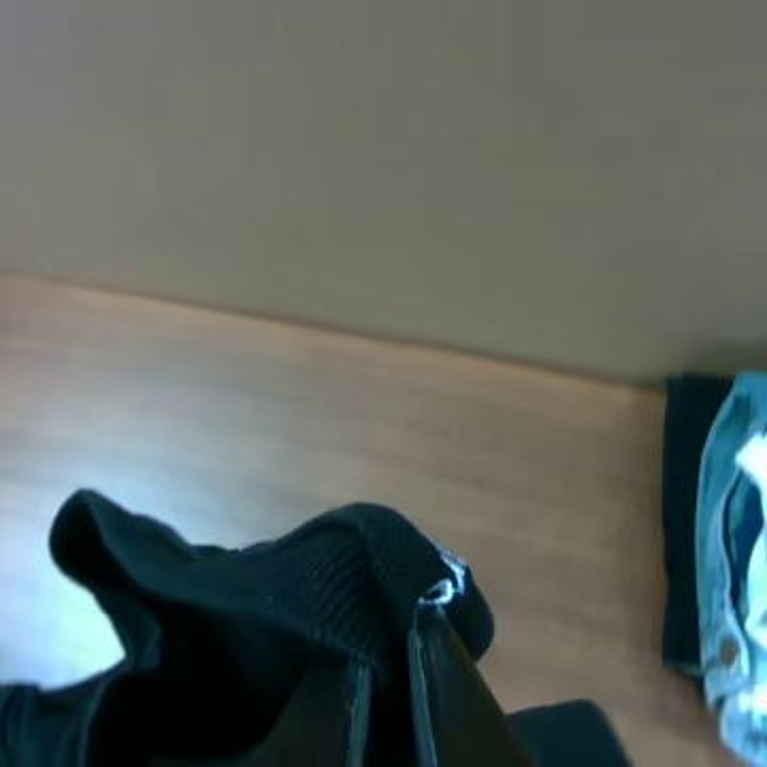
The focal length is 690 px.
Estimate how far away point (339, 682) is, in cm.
6.8
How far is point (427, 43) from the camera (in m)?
0.425
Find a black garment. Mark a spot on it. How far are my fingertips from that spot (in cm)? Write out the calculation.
Where the fingertips would meet: at (400, 635), depth ≈ 9.5 cm
Black garment: at (695, 393), depth ≈ 58.7 cm
Ahead = object depth - fingertip depth = 58.7 - 9.5 = 49.2 cm
Right of the fingertips ≈ 25.0 cm
Down from the fingertips ≈ -2.5 cm
Straight-line distance = √(ahead² + right² + down²) = √(49.2² + 25.0² + (-2.5)²) = 55.2 cm
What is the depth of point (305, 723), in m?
0.061
